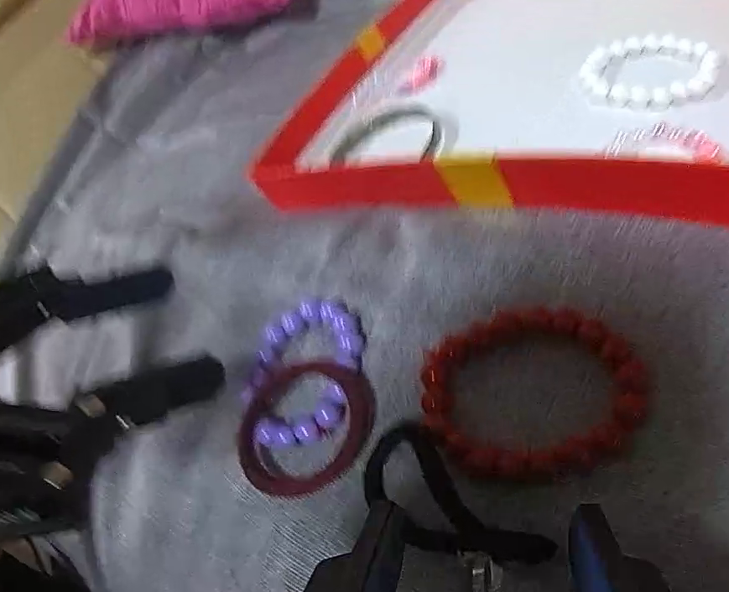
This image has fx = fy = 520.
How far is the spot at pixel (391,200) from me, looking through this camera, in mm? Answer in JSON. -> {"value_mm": 229}
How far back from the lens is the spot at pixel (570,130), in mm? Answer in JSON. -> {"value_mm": 203}
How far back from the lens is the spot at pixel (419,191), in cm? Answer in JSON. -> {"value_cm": 21.4}
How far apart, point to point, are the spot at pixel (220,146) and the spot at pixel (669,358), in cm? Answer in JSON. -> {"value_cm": 35.8}
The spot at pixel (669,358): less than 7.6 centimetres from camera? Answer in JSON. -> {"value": false}
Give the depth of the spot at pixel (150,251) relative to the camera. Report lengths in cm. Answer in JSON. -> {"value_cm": 33.6}
